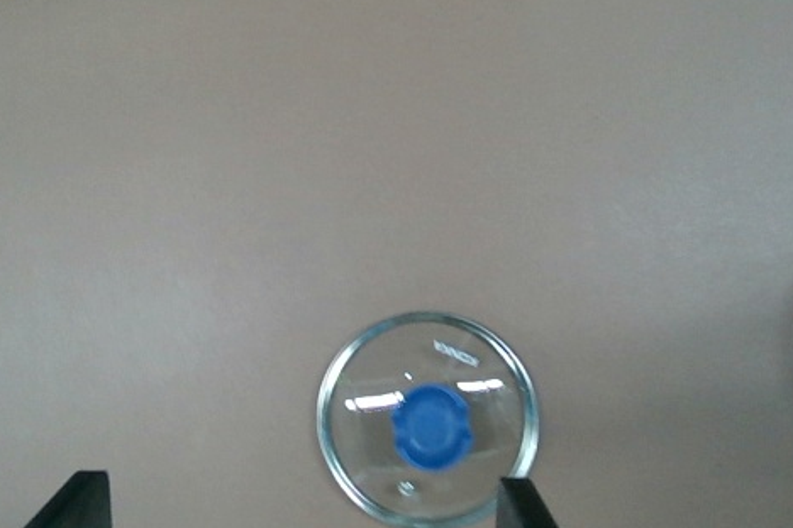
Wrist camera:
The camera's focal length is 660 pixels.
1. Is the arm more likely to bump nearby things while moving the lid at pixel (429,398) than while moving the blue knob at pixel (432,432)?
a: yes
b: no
a
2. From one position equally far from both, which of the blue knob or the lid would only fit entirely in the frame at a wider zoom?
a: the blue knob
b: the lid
b
